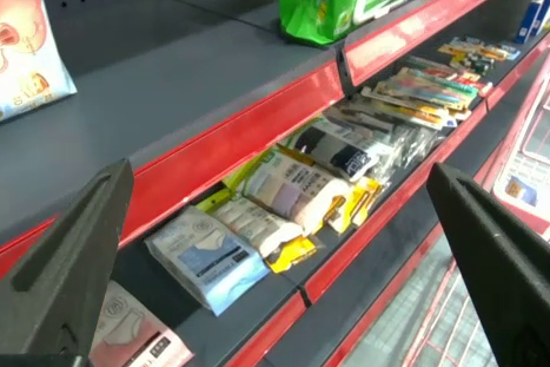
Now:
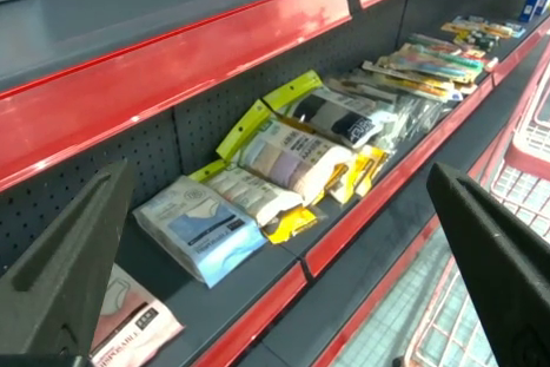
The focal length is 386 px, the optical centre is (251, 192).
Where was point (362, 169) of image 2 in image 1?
[358, 200]
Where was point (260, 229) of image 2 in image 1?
[263, 259]
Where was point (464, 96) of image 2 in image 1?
[458, 122]
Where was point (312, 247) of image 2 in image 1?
[311, 275]
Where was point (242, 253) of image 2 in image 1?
[246, 283]
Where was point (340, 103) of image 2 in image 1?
[339, 136]
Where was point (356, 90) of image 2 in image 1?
[354, 118]
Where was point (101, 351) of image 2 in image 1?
out of view
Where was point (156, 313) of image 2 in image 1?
[168, 342]
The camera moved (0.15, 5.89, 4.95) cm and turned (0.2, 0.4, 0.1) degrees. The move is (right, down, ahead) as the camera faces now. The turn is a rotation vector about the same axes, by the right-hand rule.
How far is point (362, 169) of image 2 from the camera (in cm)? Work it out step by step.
Match in image 1: (358, 200)
Lens distortion: small
Corrected for the turn = (358, 200) rotated by (-0.2, -0.4, -0.1) degrees = (355, 201)
Shift in y = 201 − 169 = 32 px
Pixels from centre = 201 − 192 = 9 px
Depth = (focal length × move down − pixels from centre × move ahead) / shift = (386 × 5.89 − 9 × 4.95) / 32 = (2273.54 − 44.55) / 32 = 2228.99 / 32 = 69.7 cm
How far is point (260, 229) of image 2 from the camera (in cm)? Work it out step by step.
Match in image 1: (263, 259)
Lens distortion: small
Corrected for the turn = (263, 259) rotated by (-0.2, -0.4, -0.1) degrees = (260, 260)
Shift in y = 260 − 229 = 31 px
Pixels from centre = 260 − 192 = 68 px
Depth = (focal length × move down − pixels from centre × move ahead) / shift = (386 × 5.89 − 68 × 4.95) / 31 = (2273.54 − 336.6) / 31 = 1936.94 / 31 = 62.5 cm
